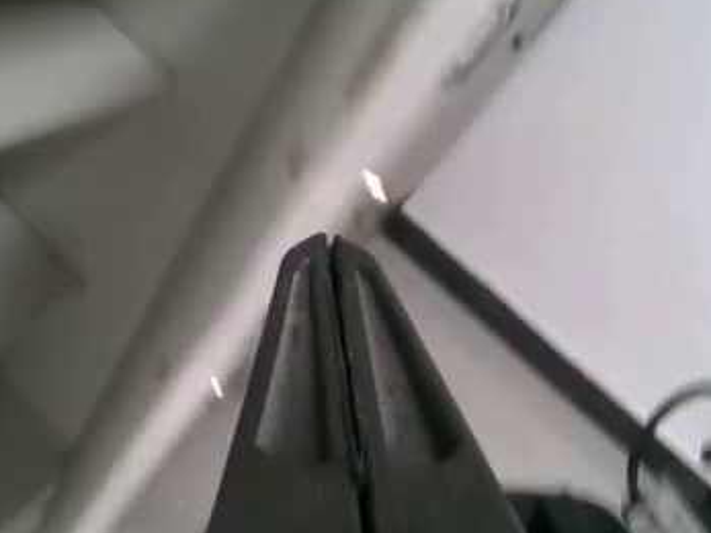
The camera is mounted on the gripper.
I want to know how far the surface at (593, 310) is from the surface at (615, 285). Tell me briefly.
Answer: Approximately 5.9 cm.
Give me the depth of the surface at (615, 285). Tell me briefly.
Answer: 117.3 cm or so.
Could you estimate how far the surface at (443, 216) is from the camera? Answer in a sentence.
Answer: I'd estimate 122.4 cm.
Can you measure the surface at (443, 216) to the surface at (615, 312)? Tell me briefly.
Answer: Looks like 33.4 cm.
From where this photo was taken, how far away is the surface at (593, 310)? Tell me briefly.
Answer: Looks like 120.4 cm.
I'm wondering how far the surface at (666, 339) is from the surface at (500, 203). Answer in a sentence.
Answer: It comes to 35.9 cm.
